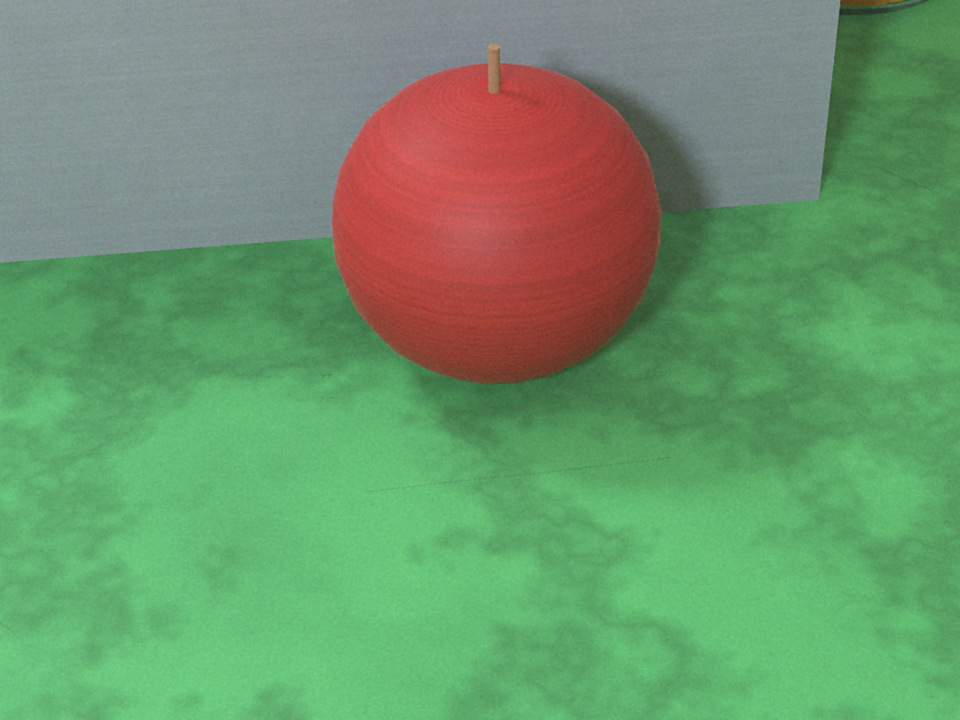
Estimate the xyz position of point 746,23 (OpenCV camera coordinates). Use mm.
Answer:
(63, -79, 454)

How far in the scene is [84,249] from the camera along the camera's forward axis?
47.2cm

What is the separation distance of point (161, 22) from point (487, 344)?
0.363 ft

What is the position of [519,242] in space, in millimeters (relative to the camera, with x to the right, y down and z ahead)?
(8, -24, 387)

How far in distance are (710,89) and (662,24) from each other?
0.02 meters

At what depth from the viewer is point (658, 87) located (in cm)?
46.2

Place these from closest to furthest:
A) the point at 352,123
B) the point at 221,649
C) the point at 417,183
1. the point at 221,649
2. the point at 417,183
3. the point at 352,123

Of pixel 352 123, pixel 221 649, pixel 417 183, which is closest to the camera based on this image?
pixel 221 649

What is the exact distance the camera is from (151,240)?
0.47 meters

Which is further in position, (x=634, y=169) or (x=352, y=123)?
(x=352, y=123)

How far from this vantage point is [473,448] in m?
0.41

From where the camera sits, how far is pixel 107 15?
0.43m

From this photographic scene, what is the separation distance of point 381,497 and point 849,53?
22.3 cm

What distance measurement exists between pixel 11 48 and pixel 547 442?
15.1cm

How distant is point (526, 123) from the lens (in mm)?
394

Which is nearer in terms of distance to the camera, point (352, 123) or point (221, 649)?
point (221, 649)

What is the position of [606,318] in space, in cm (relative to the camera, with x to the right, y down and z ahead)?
(2.6, -0.9, 40.5)

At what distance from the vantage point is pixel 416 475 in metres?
0.41

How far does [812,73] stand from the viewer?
465 millimetres

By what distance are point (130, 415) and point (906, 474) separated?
167 mm

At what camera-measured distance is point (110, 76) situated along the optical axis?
44.4 centimetres

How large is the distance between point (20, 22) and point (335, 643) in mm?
163
